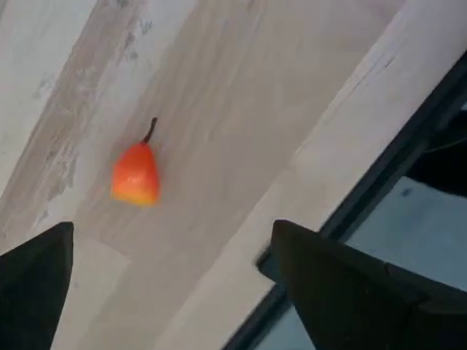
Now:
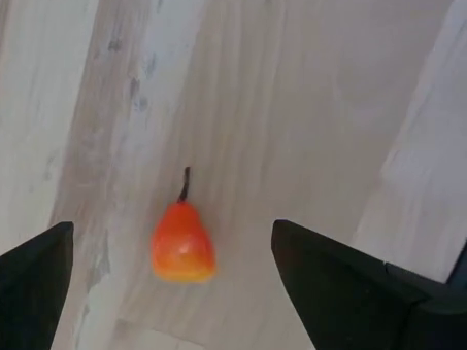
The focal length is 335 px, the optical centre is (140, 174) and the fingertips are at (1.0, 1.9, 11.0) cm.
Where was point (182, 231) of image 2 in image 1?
[138, 167]
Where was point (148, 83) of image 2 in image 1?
[141, 41]
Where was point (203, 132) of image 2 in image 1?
[174, 93]
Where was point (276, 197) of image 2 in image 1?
[216, 159]
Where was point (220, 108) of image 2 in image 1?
[192, 78]
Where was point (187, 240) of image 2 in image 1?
[140, 174]
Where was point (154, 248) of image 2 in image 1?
[113, 174]
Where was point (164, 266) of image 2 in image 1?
[117, 190]
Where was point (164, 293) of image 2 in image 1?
[112, 210]
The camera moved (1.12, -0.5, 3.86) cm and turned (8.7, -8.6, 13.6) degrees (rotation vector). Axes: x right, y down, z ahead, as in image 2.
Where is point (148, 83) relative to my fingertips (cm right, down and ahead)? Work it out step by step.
Match in image 1: (141, 41)
Lens distortion: small
With the camera's turn undone = (141, 41) rotated by (-8.7, 8.6, -13.6) degrees = (166, 94)
Shift in x = 166 - 148 = 18 px
Pixels from centre = 166 - 140 = 26 px
Depth = (focal length * move right - pixels from centre * move ahead) / shift = (335 * 1.12 - 26 * 3.86) / 18 = (375.2 - 100.36) / 18 = 274.84 / 18 = 15.3 cm
Right of the camera = (x - centre x) * depth / focal length = (148 - 140) * 15.3 / 335 = 0.4 cm
Down from the camera = (y - centre y) * depth / focal length = (83 - 174) * 15.3 / 335 = -4.2 cm
Offset = (right, down, depth) - fingertips = (0.4, -4.2, 15.3) - (1.0, 1.9, 11.0) = (-0.6, -6.1, 4.3) cm
Is that point where the fingertips would close? no
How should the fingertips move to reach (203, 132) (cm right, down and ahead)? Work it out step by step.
Match in image 1: (174, 93)
Lens distortion: small
With the camera's turn undone = (174, 93) rotated by (-8.7, 8.6, -13.6) degrees = (210, 132)
Shift in x = 210 - 203 = 7 px, too small to triangulate
Estimated depth ≈ 15.4 cm
Right of the camera = (x - centre x) * depth / focal length = (203 - 140) * 15.4 / 335 = 2.9 cm
Down from the camera = (y - centre y) * depth / focal length = (132 - 174) * 15.4 / 335 = -1.9 cm
Offset = (right, down, depth) - fingertips = (2.9, -1.9, 15.4) - (1.0, 1.9, 11.0) = (1.9, -3.8, 4.4) cm
Is that point where the fingertips would close? no
